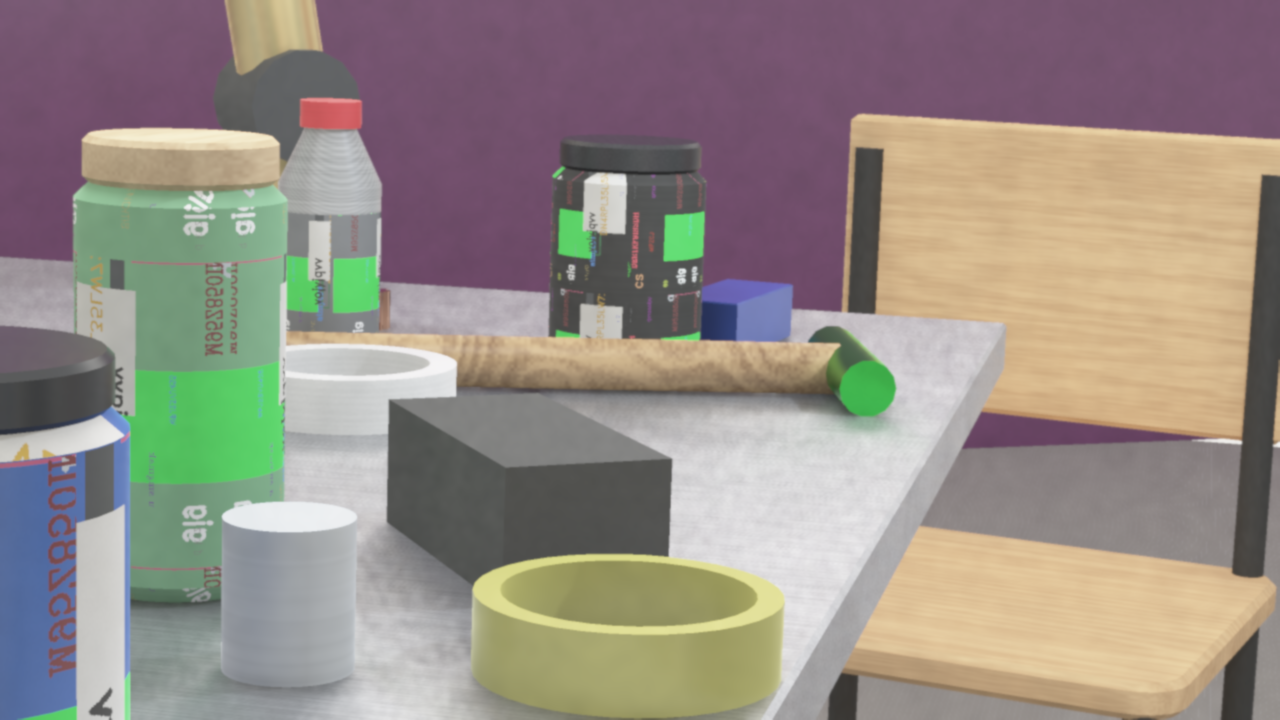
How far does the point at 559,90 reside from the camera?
4705 mm

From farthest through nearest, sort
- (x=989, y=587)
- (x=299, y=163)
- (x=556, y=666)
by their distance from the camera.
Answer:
1. (x=989, y=587)
2. (x=299, y=163)
3. (x=556, y=666)

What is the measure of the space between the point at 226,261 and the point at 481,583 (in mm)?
133

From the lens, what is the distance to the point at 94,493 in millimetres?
590

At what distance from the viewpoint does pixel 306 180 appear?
46.95 inches

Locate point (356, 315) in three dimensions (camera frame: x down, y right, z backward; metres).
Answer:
(-0.022, -0.140, -1.206)

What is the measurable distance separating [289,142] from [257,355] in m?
0.627

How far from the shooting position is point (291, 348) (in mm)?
1136

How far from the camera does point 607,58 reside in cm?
472.7

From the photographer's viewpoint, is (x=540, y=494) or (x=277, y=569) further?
(x=540, y=494)

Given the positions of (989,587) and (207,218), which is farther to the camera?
(989,587)

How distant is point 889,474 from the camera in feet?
3.340

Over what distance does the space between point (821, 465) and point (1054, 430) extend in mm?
4241

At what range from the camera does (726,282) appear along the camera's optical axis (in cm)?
137.9

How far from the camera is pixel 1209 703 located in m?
3.383

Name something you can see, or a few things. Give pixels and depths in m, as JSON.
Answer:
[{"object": "jar", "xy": [627, 238], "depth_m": 1.228}, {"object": "cylinder", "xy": [288, 593], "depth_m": 0.691}]

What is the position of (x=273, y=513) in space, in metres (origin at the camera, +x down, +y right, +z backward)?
(0.045, -0.106, -0.710)

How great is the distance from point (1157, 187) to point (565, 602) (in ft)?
5.039
